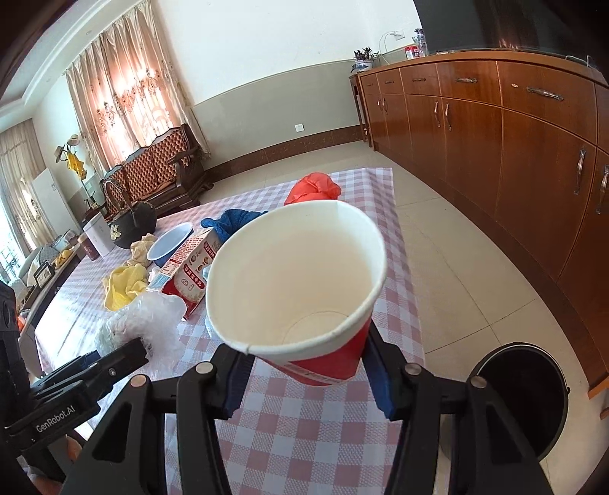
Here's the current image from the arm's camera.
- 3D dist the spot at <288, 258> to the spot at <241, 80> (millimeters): 2640
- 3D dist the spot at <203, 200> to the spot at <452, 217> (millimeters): 2168
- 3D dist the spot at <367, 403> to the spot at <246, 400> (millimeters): 85
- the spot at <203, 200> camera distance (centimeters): 215.5
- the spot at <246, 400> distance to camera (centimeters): 14.5
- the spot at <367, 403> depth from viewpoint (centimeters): 12.4
